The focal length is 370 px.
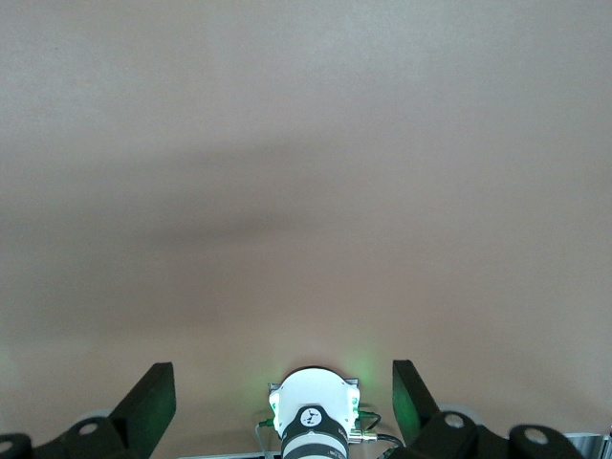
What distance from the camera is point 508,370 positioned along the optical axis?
75.9cm

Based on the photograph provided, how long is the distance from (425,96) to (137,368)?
757mm

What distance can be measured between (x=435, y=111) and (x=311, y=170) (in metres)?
0.21

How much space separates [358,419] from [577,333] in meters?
0.47

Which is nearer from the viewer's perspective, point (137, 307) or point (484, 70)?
point (484, 70)

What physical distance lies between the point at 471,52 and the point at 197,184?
0.47 m

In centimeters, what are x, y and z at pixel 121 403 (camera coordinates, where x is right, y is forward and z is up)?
(-6.0, 11.7, -5.5)

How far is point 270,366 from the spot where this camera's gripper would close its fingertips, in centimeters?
64.5

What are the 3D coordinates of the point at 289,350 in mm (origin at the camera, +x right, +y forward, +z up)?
(-39, 749, -242)

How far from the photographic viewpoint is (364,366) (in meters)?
0.76

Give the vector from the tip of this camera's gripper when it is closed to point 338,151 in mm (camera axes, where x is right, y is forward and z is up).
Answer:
(60, 432, 188)

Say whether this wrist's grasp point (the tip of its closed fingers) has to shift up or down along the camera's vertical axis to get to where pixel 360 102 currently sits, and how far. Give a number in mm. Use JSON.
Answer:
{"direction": "up", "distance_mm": 257}

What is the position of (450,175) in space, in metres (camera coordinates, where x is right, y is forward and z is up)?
(0.234, 0.606, 0.091)

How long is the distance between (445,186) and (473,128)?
10.0 centimetres

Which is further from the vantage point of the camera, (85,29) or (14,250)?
(14,250)

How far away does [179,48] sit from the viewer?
542mm

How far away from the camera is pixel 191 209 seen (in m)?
0.64

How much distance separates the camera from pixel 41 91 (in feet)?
1.86

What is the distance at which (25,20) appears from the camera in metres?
0.53

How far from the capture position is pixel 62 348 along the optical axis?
0.75m

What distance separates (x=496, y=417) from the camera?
81.0 cm

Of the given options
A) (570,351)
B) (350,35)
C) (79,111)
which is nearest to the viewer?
(350,35)

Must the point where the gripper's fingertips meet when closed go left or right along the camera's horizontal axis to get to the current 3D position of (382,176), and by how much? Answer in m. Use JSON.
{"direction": "right", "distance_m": 0.133}

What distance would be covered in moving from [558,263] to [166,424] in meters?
0.73

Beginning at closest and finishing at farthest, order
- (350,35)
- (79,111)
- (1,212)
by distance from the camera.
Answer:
(350,35) → (79,111) → (1,212)

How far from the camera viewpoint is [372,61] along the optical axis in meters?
0.55

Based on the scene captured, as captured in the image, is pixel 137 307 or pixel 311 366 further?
pixel 311 366
